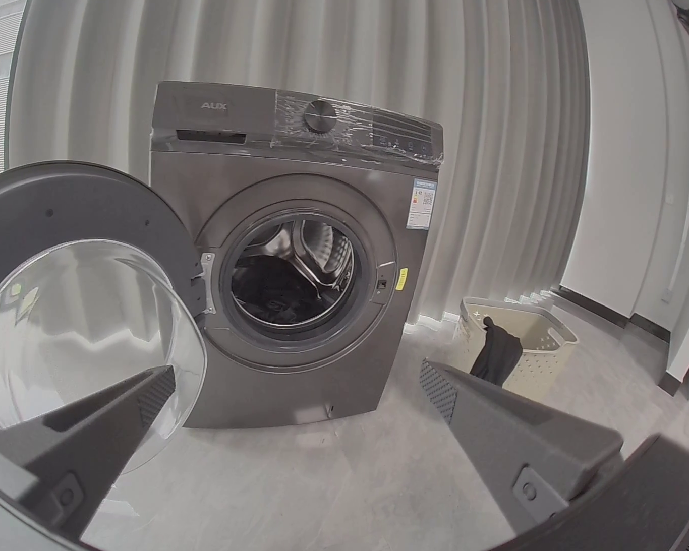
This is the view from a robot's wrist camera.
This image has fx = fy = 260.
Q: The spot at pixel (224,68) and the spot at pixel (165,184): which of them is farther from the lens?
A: the spot at pixel (224,68)
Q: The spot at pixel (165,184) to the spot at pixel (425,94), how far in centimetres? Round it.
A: around 107 centimetres
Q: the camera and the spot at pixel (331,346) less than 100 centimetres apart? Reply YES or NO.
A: YES
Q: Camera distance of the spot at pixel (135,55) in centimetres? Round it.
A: around 43 centimetres
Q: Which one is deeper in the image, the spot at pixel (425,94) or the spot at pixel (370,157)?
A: the spot at pixel (425,94)
